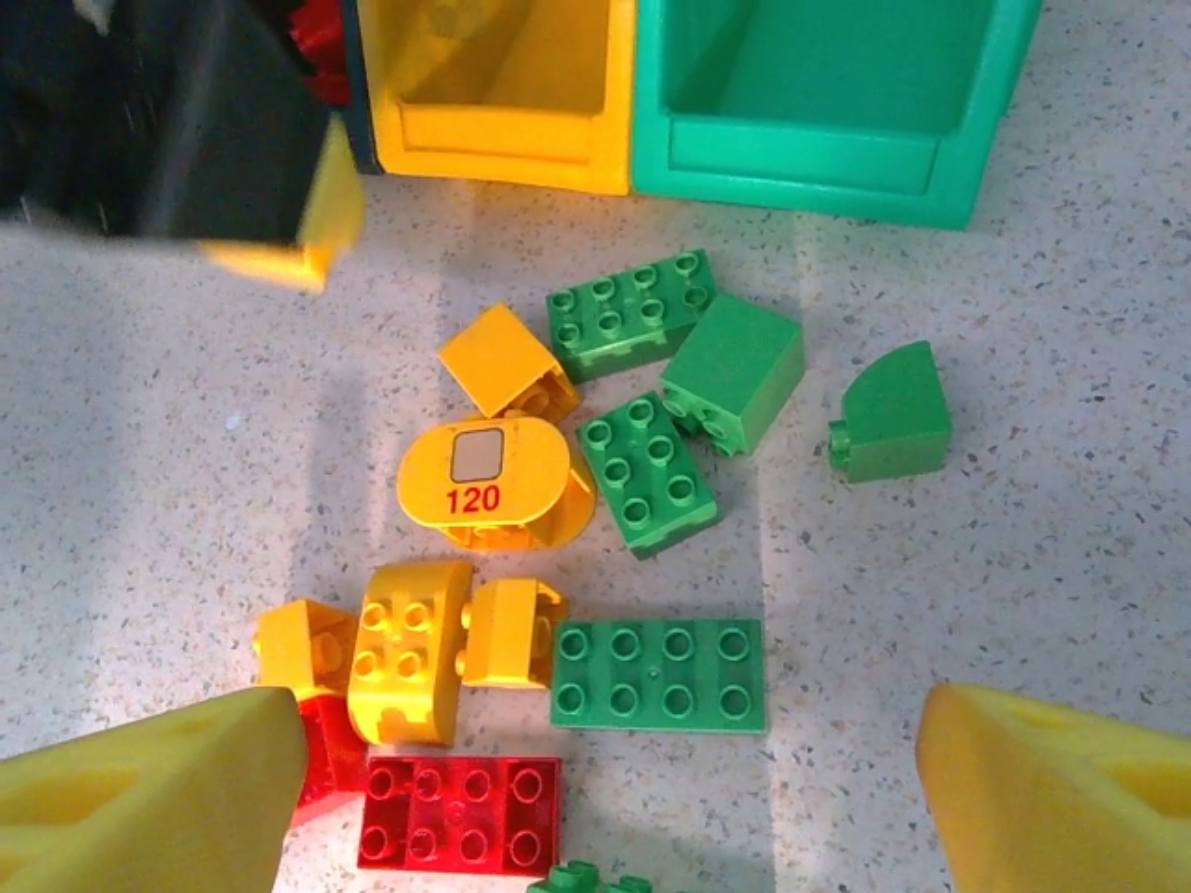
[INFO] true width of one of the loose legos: 3 cm.
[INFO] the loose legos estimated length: 5 cm.
